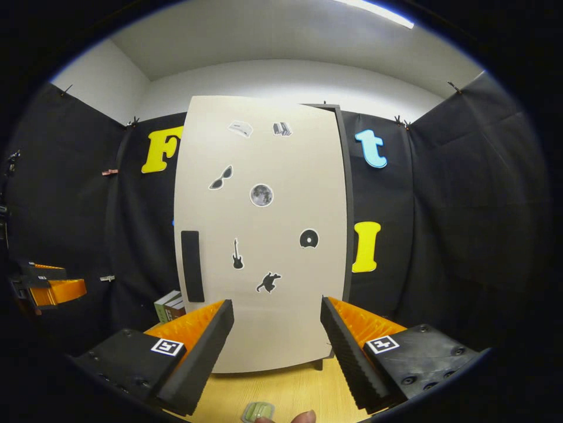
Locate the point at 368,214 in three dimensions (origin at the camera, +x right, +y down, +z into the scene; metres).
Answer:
(0.474, 0.018, 0.953)

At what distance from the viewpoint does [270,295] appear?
0.341 metres

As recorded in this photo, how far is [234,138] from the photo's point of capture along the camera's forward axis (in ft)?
1.107

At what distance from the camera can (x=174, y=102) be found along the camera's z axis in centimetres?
75.1

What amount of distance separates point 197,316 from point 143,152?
0.951 m

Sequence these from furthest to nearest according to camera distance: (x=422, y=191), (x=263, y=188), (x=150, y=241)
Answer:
(x=422, y=191) > (x=150, y=241) > (x=263, y=188)

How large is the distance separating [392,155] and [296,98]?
71.0cm

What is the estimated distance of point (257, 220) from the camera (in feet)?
1.134

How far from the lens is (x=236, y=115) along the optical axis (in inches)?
13.53

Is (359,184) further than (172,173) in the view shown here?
Yes

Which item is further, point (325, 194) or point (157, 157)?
point (157, 157)

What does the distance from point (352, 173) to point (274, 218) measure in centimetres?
75.8

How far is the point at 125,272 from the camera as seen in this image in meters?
0.621

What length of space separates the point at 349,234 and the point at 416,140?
1063mm

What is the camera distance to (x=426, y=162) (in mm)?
837

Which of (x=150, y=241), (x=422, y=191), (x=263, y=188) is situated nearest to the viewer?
(x=263, y=188)

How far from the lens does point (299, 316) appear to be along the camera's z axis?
35.7cm

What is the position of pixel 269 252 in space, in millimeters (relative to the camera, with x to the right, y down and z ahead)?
(-23, 89, 349)

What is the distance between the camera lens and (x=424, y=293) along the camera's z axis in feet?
2.506

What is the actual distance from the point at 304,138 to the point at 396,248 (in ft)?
3.142

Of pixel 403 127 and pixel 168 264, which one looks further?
pixel 403 127

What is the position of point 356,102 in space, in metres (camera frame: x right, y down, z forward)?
(0.524, -0.853, 1.021)

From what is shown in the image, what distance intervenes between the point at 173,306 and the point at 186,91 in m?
1.186
